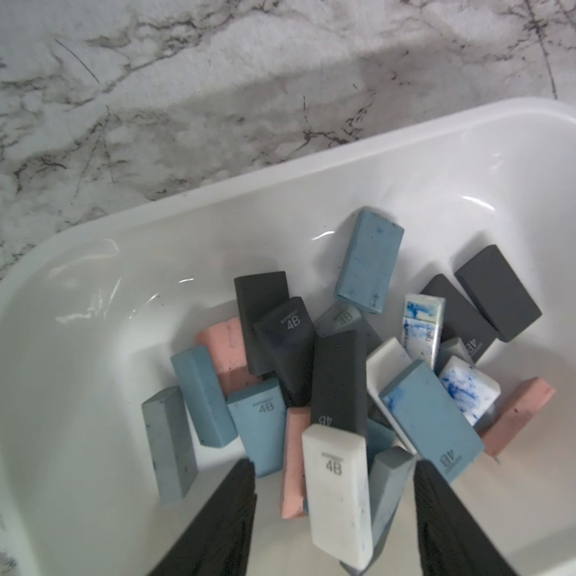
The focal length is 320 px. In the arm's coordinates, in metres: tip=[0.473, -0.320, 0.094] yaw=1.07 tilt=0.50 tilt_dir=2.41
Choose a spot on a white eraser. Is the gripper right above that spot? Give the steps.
White eraser: at (339, 504)
Going straight down, the gripper lands at: (320, 441)
Offset right in the picture ~ 0.006 m
Offset up in the picture ~ -0.019 m
Picture right, in the arm's axes = (cos(yaw), sin(yaw)) = (cos(1.07), sin(1.07)) = (0.480, 0.877)
Picture up, in the arm's axes = (-sin(yaw), cos(yaw)) = (-0.877, 0.480)
Move = offset right * picture right + offset up * picture up = 0.006 * (0.480, 0.877) + (-0.019) * (-0.877, 0.480) = (0.020, -0.004) m
Target = tip + move = (0.473, -0.320) + (0.020, -0.004) = (0.493, -0.324) m
Distance to move = sqrt(0.020**2 + (-0.004)**2) = 0.02040 m
Lined up (within 0.02 m)? 0.02040 >= 0.02, so no
